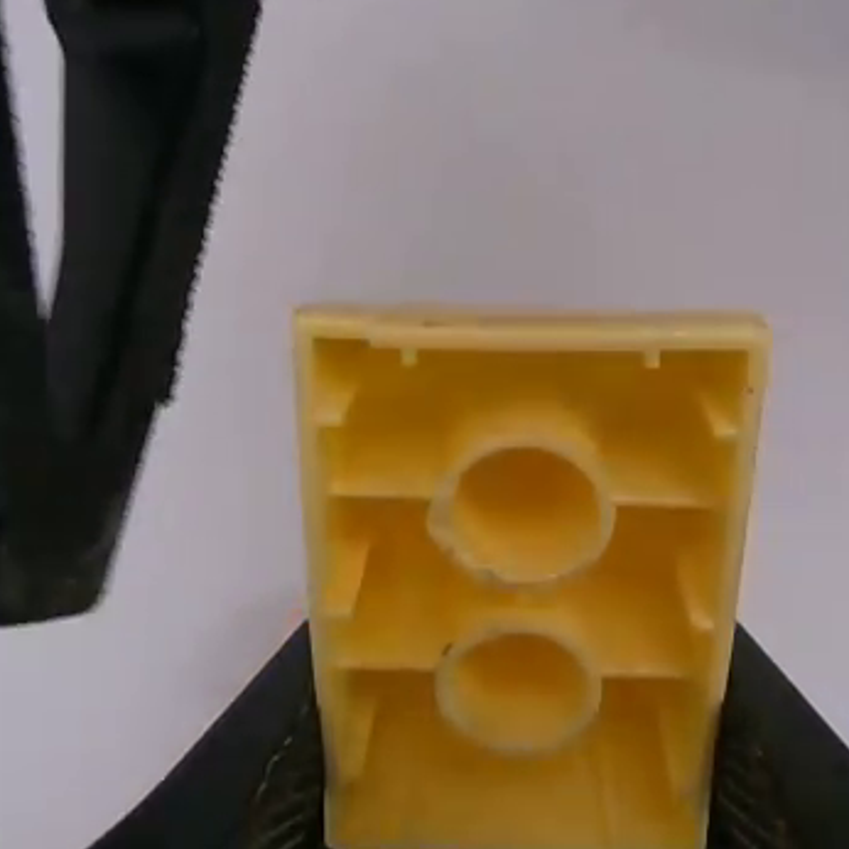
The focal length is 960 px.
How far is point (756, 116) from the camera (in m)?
0.363
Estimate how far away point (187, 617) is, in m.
0.281
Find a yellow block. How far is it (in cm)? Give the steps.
Pixel: (531, 482)
Opposite edges: (309, 580), (738, 590)
Apparent size = sqrt((738 - 309)^2 + (590 - 580)^2) = 429 px
Actual size ≈ 3.3 cm
Depth = focal length * actual size / apparent size = 960 * 3.3 / 429 = 7.4 cm
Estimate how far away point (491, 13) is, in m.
0.374
